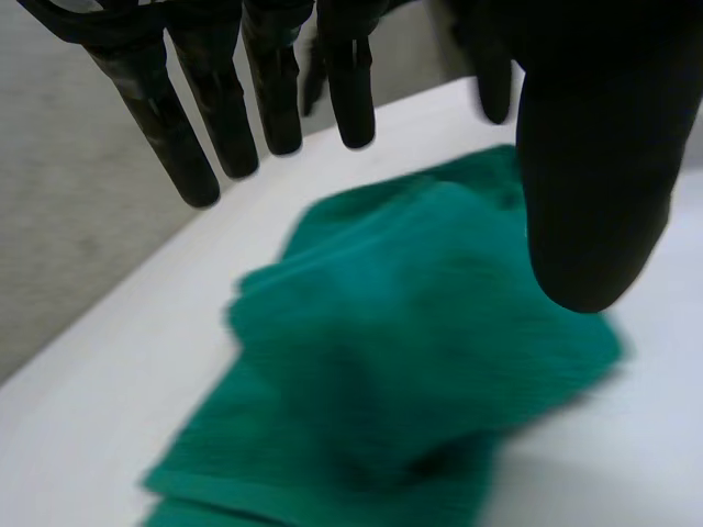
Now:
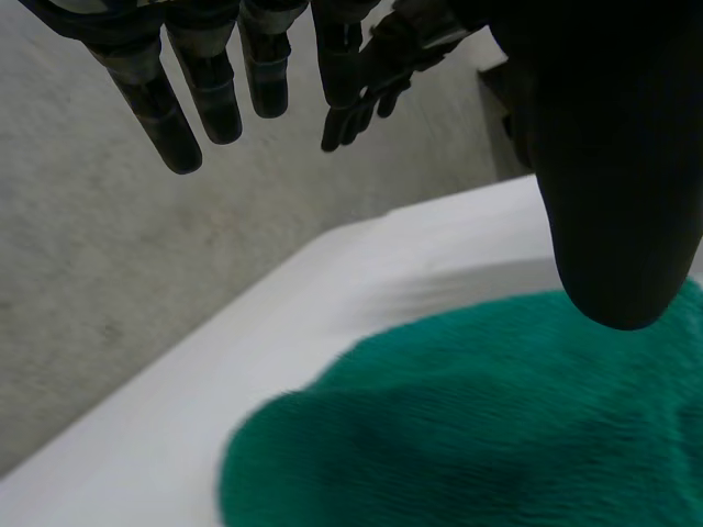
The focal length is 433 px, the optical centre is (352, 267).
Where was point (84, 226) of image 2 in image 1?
[46, 145]
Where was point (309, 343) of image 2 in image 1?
[275, 232]
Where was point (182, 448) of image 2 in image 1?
[177, 320]
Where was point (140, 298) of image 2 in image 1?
[111, 213]
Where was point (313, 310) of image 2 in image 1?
[277, 208]
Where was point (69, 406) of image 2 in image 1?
[62, 313]
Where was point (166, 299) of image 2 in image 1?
[136, 214]
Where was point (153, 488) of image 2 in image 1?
[158, 348]
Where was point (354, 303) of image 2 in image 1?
[312, 198]
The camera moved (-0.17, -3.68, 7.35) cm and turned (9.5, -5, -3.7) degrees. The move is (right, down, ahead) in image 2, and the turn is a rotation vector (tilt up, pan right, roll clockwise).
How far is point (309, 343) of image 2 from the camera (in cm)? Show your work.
In image 1: (275, 232)
Lens distortion: small
Without the rotation = (275, 232) rotated by (-9.5, 5, 3.7) degrees = (314, 300)
Parallax in y = 300 - 343 = -43 px
Pixels from centre = 300 - 267 = 33 px
Depth = (focal length · move down - pixels from centre · move ahead) / parallax = (433 · (-3.68) - 33 · 7.35) / (-43) = (-1593.44 - 242.55) / (-43) = -1835.99 / (-43) = 42.7 cm
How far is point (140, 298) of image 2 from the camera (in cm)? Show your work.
In image 1: (111, 213)
Lens distortion: small
Without the rotation = (111, 213) rotated by (-9.5, 5, 3.7) degrees = (162, 272)
Parallax in y = 272 - 298 = -26 px
Pixels from centre = 272 - 267 = 5 px
Depth = (focal length · move down - pixels from centre · move ahead) / parallax = (433 · (-3.68) - 5 · 7.35) / (-26) = (-1593.44 - 36.75) / (-26) = -1630.19 / (-26) = 62.7 cm
